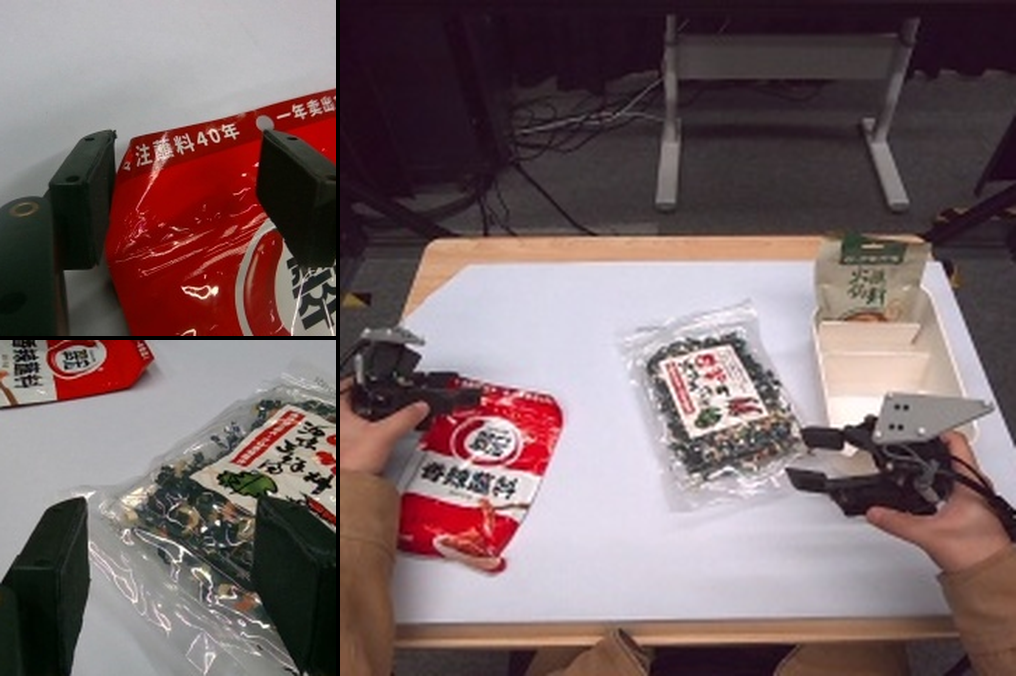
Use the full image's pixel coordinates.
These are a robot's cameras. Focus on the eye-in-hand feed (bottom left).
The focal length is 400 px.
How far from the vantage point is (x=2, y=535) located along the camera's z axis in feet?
0.827

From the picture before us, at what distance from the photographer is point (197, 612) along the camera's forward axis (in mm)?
200

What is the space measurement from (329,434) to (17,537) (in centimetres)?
22.5

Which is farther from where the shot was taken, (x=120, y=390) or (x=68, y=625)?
(x=120, y=390)

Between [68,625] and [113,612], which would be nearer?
[68,625]

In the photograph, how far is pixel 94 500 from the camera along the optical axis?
25.6 centimetres

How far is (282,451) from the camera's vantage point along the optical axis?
0.276 meters

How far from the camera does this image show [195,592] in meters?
0.206

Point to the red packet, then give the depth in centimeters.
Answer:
[42,362], 40.5 centimeters

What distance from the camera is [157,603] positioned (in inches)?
8.20

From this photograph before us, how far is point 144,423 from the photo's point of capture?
33.5cm

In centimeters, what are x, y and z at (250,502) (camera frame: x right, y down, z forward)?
(4.7, -0.3, 23.7)

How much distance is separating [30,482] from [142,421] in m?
0.108

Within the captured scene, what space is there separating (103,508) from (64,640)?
0.179 meters

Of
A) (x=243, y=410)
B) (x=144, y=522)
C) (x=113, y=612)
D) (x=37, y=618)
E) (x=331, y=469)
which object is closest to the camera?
(x=37, y=618)

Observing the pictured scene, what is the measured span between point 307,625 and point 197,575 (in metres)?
0.137

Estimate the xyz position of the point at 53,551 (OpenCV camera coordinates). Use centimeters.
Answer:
(-2.2, 0.9, 7.6)

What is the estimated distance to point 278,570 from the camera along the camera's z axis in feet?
0.288
